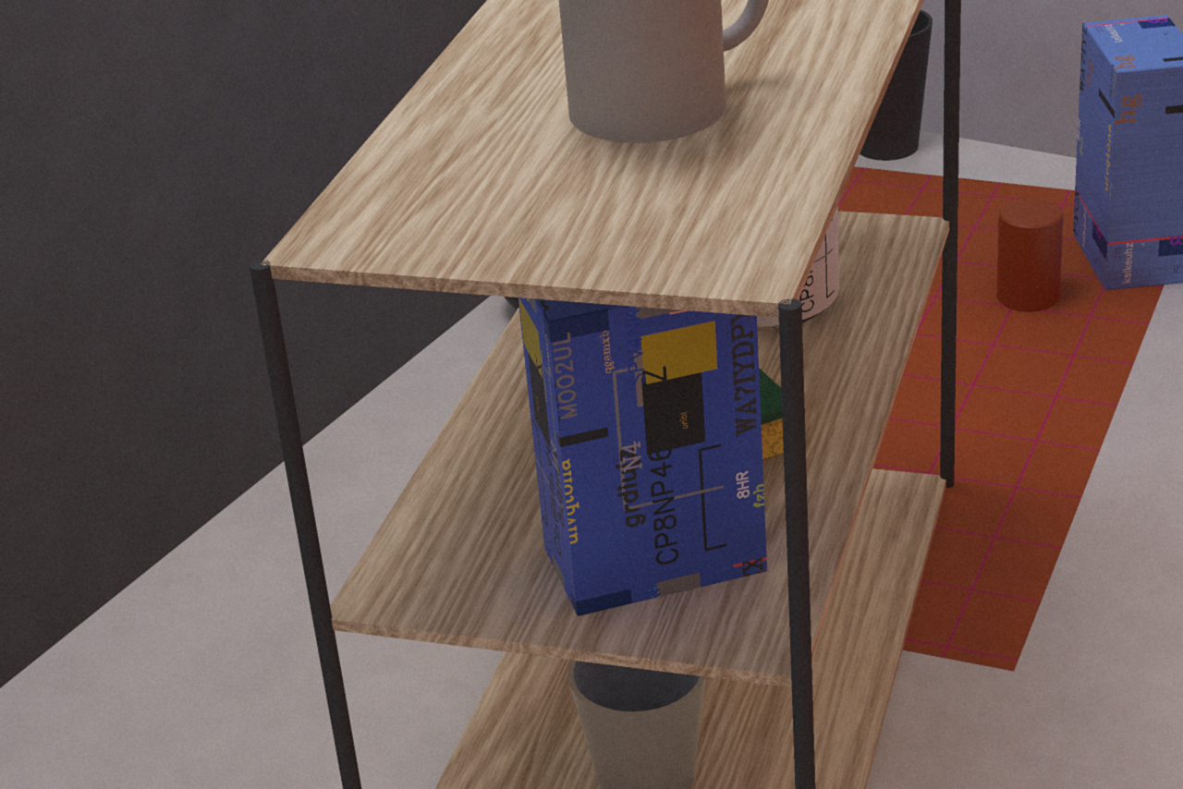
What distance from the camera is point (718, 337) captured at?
3.123 feet

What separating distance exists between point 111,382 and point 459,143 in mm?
778

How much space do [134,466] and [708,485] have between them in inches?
34.60

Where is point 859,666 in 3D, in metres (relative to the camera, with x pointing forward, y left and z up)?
(1.257, -0.155, -0.158)

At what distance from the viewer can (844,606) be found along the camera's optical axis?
1.31 metres

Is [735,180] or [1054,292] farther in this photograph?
[1054,292]

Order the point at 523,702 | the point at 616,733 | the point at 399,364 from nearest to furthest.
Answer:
1. the point at 616,733
2. the point at 523,702
3. the point at 399,364

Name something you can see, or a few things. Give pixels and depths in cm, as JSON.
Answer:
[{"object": "cup", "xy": [639, 735], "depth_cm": 112.5}, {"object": "box", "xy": [645, 447], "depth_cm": 97.0}]

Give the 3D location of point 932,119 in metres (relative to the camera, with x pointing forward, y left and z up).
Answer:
(2.097, -0.331, 0.267)

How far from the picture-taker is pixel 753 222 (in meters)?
0.92

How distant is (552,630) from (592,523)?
0.06m

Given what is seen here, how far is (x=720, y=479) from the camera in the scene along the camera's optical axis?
38.99 inches

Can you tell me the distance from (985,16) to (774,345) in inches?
35.86

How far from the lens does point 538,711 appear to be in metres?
1.24

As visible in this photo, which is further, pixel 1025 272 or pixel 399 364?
pixel 399 364

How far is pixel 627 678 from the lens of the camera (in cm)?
118.7

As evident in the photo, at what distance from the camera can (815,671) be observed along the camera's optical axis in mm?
1257

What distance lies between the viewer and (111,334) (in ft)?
5.58
